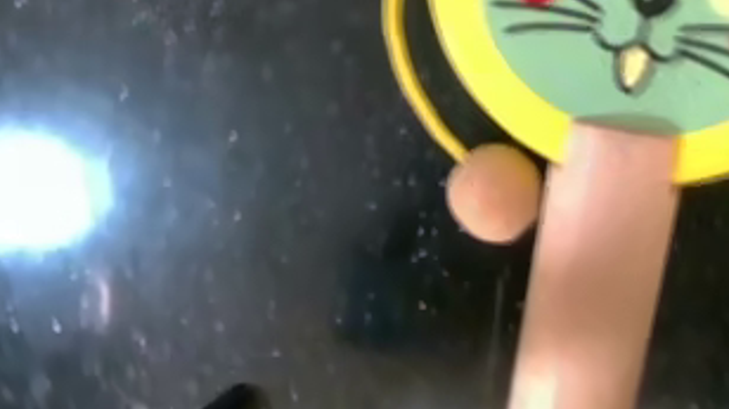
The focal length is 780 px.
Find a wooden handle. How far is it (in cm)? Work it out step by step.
Location: (611, 195)
Opposite edges: (520, 347), (639, 370)
Size in the image = √((639 - 520)² + (370 - 347)²) = 121 px
True size ≈ 1.5 cm
Depth = focal length · true size / size in the image = 780 · 1.5 / 121 = 9.7 cm
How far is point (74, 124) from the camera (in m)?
0.116
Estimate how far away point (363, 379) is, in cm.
11.9
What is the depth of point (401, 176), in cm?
10.8
